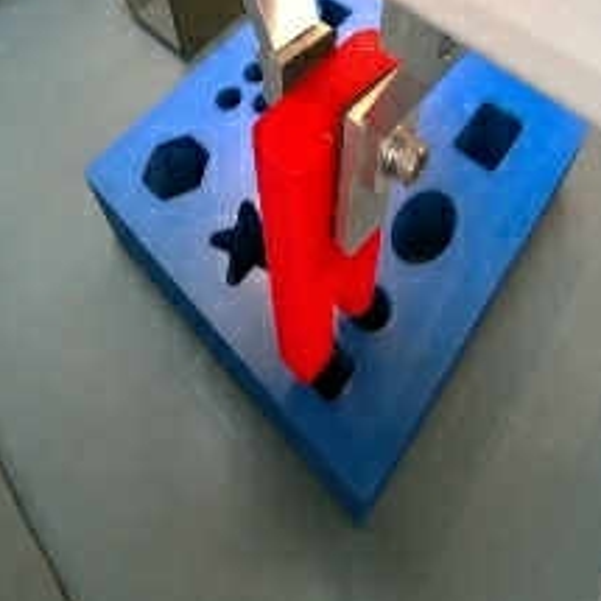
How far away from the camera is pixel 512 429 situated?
0.25 metres

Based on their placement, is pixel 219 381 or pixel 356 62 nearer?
pixel 356 62

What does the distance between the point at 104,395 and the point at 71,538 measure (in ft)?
0.20

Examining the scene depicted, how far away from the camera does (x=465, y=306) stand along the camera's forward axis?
0.22 metres

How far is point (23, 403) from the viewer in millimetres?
270

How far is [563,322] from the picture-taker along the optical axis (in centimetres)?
27.1

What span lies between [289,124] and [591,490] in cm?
22.3

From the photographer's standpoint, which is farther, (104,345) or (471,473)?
(104,345)

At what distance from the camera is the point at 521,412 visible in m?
0.25

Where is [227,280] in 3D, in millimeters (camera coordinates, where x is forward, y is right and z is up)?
(240, -40, 8)

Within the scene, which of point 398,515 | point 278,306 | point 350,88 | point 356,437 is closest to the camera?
point 350,88

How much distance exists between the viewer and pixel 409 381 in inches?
8.27

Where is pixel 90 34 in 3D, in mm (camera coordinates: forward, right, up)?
(419, -205, 195)

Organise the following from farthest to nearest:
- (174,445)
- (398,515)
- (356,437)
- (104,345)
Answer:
(104,345) > (174,445) > (398,515) > (356,437)

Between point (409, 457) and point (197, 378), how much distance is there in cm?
13.0

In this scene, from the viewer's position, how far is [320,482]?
0.24 metres

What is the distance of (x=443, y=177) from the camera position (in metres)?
0.26

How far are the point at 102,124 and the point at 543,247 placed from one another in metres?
0.35

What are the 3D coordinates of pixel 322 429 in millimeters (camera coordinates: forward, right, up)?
(203, 10, -44)

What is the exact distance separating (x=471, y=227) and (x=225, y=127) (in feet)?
0.53

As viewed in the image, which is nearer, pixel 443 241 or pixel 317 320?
pixel 317 320

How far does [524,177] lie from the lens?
255mm

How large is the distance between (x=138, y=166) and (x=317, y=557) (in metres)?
0.20
